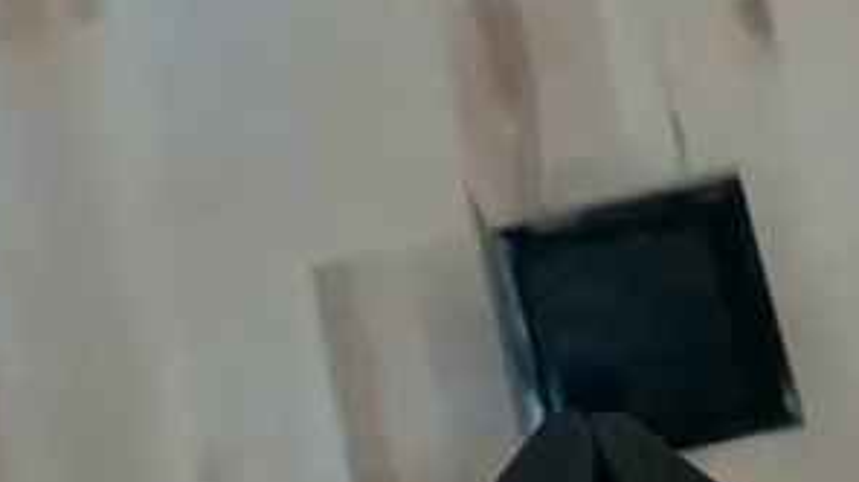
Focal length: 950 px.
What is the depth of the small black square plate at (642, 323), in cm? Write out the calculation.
True span: about 6.4 cm
Opposite edges: (512, 357), (769, 299)
Span in the image = sqrt((769 - 512)^2 + (357 - 299)^2) = 263 px
Depth = focal length * true span / span in the image = 950 * 6.4 / 263 = 23.1 cm
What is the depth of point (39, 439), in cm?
24.2
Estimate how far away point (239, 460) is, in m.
0.239
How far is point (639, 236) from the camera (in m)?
0.232
